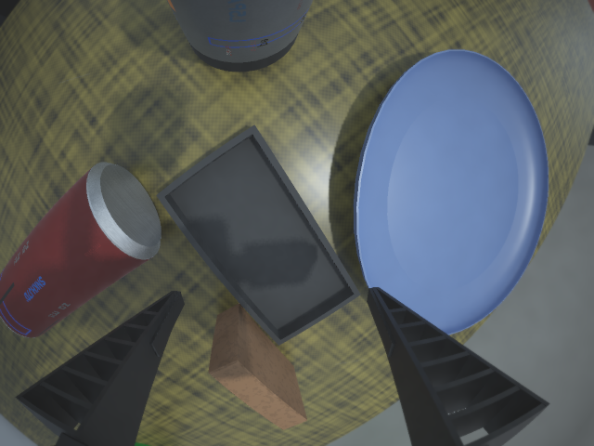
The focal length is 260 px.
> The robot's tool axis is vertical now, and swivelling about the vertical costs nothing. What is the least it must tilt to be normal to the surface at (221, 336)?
Approximately 90°.
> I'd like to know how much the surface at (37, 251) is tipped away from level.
Approximately 23°.
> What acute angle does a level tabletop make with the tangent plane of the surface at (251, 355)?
Approximately 90°.
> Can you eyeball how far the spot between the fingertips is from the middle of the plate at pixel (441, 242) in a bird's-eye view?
Approximately 15.4 cm.
